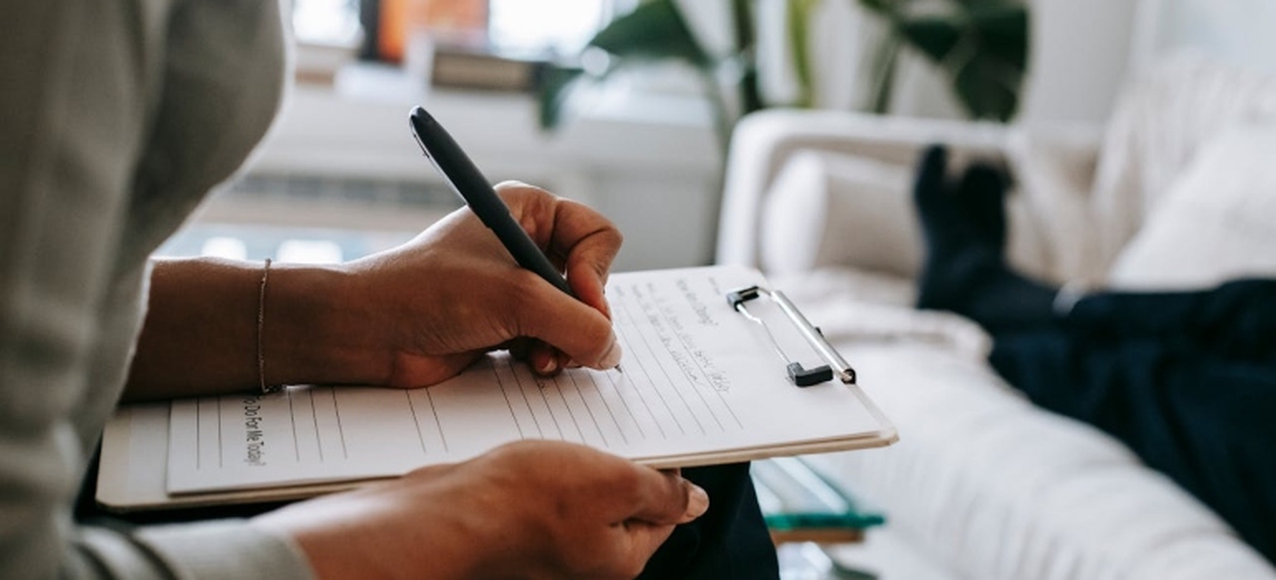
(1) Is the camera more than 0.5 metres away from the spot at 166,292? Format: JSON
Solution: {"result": true}
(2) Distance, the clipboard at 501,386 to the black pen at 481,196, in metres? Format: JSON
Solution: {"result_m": 0.080}
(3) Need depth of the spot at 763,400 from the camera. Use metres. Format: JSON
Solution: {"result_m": 0.794}
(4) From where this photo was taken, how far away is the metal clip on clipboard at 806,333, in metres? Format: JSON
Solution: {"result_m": 0.853}
